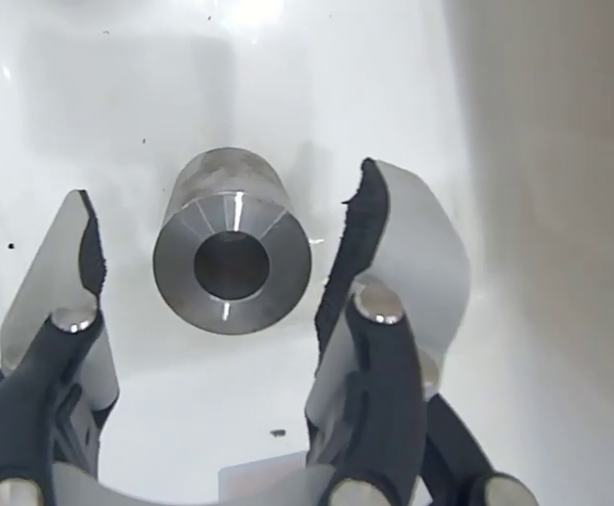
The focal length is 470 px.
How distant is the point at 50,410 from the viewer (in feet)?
0.223

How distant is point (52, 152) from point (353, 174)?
0.325 ft

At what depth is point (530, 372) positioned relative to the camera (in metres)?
0.194

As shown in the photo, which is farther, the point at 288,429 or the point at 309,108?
the point at 288,429

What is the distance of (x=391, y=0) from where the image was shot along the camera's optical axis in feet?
0.446

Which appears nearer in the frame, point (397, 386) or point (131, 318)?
point (397, 386)

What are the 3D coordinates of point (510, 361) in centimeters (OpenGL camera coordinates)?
(7.5, -4.0, -19.6)

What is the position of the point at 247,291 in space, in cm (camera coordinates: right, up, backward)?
(-1.4, -0.9, -10.9)

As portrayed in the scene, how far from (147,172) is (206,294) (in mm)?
59

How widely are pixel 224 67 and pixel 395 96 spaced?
0.177ft

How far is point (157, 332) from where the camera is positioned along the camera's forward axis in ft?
0.559

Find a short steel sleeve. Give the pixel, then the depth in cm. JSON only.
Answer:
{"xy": [232, 251], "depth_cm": 10.5}

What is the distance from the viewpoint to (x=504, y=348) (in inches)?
7.59

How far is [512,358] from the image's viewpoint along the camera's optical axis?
195mm

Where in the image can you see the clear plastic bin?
(583,207)

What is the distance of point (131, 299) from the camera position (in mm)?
163

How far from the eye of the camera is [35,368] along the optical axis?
0.239 feet

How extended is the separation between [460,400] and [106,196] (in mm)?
155

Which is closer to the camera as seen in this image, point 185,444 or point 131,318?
point 131,318
